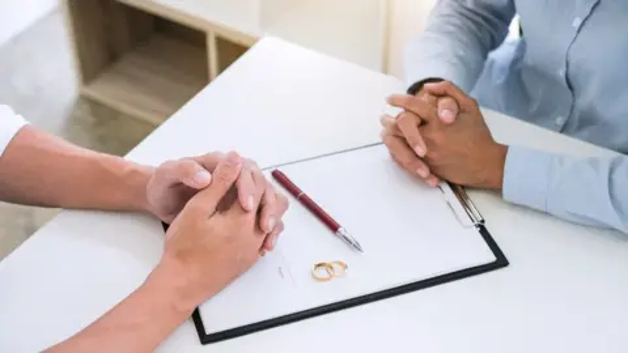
Q: distance between the black clipboard @ <372, 296> and the red pen @ <315, 209>? Tell me briefly. Answer: Measured in 3D, the distance from the black clipboard @ <372, 296> to the red pen @ <315, 209> is 0.12 metres.
Find the depth of the black clipboard. Tell me briefly. Answer: In camera coordinates, the black clipboard has a depth of 1.24 metres.
What's the z-distance of the clipboard metal clip @ <462, 205> from the camera? Tell me briefly. Answer: The clipboard metal clip @ <462, 205> lies at roughly 1.34 metres from the camera.
